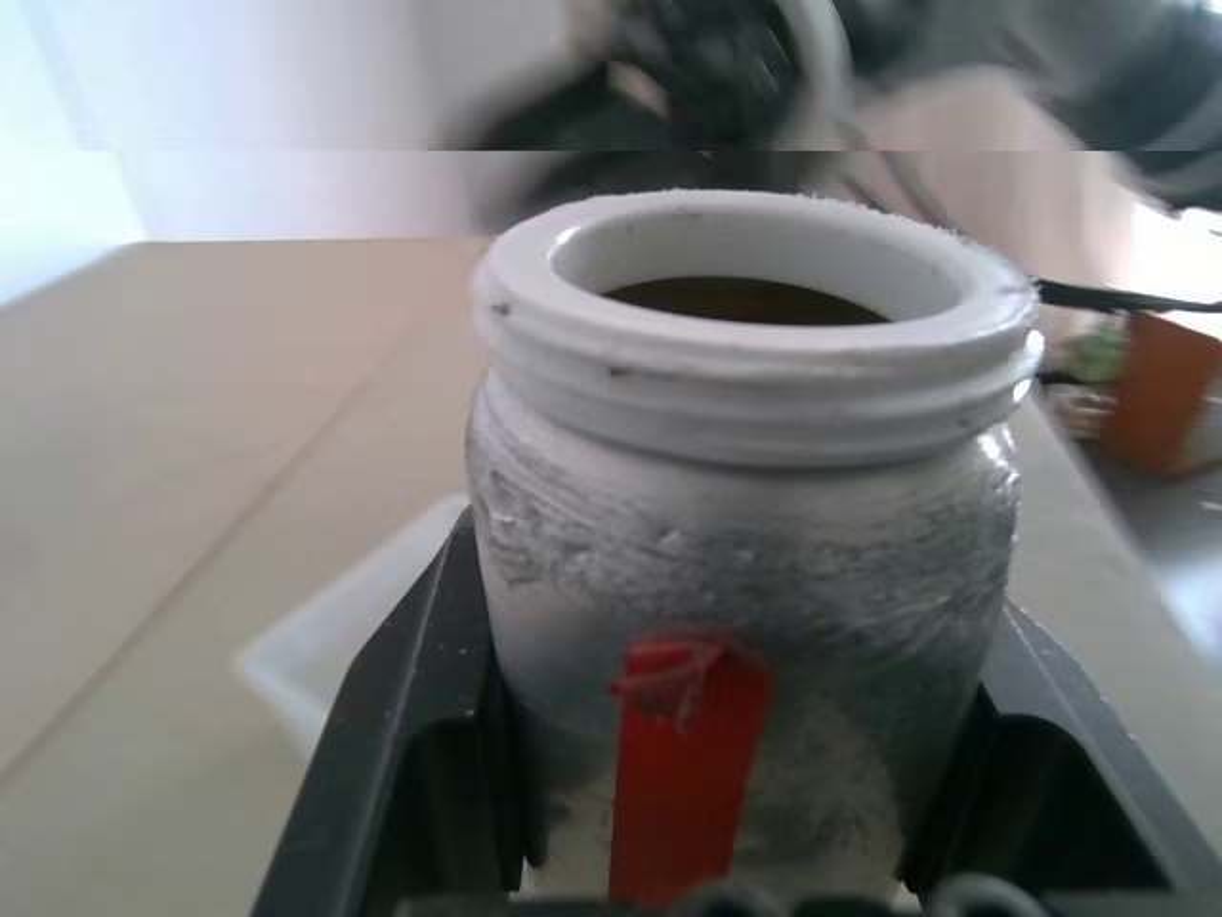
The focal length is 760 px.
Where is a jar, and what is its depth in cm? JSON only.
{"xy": [799, 491], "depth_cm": 5.2}
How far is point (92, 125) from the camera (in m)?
0.72
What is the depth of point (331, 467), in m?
0.38
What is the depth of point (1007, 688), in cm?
6.2
